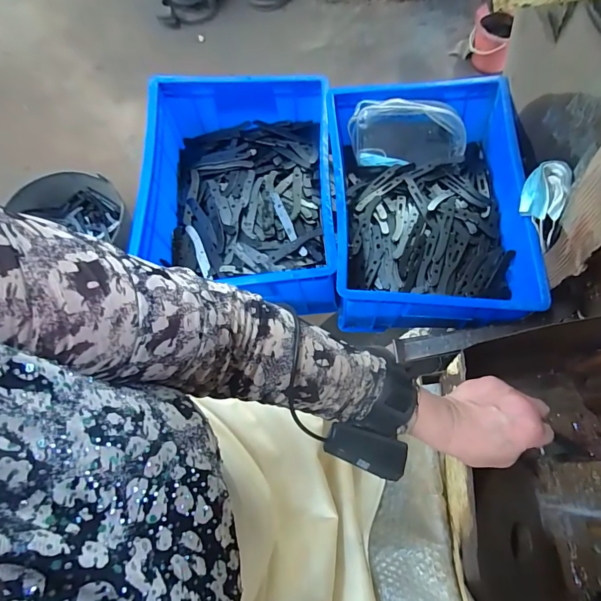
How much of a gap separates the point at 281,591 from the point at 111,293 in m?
0.429

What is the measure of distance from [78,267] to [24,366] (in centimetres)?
5.8

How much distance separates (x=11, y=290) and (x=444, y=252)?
0.575 m

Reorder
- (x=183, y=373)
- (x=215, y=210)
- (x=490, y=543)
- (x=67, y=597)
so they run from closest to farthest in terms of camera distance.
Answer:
(x=67, y=597), (x=183, y=373), (x=490, y=543), (x=215, y=210)

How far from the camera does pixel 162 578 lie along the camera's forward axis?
18.9cm

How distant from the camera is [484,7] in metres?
1.582

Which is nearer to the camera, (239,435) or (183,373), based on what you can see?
(183,373)

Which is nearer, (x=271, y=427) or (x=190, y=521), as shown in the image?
(x=190, y=521)

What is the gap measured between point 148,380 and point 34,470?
94mm

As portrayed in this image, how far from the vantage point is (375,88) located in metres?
0.687

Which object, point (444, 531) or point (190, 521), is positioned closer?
point (190, 521)

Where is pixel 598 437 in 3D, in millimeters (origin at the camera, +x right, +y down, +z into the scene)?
(457, 211, 497)

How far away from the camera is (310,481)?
1.649 feet

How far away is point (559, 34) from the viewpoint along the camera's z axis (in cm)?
47.4

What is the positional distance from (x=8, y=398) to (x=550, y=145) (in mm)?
677

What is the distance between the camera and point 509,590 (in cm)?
37.7

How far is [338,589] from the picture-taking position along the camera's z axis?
455 mm

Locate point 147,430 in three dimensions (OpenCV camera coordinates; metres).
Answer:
(-0.084, 0.076, 0.222)

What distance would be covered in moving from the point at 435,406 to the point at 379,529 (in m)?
0.267

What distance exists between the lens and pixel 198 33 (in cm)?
199.2

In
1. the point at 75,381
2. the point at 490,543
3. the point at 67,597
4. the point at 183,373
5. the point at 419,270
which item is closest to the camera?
the point at 67,597

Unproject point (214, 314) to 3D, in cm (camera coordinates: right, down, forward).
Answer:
(-5.5, 1.3, 27.2)

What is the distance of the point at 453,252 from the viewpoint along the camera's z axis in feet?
2.041
